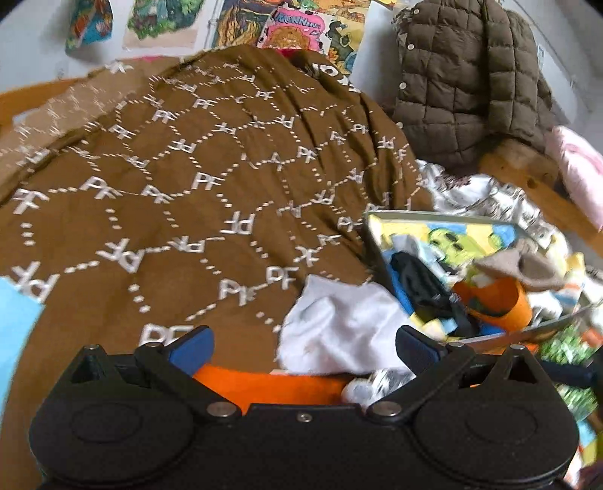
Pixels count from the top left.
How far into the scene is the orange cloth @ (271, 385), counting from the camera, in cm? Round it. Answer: 19 centimetres
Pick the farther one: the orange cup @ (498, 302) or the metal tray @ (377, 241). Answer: the metal tray
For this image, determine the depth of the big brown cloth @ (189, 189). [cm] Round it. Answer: 30 centimetres
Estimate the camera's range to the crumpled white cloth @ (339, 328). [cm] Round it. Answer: 21 centimetres
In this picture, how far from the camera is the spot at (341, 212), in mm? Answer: 466 millimetres
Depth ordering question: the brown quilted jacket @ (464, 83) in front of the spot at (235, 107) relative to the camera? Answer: no
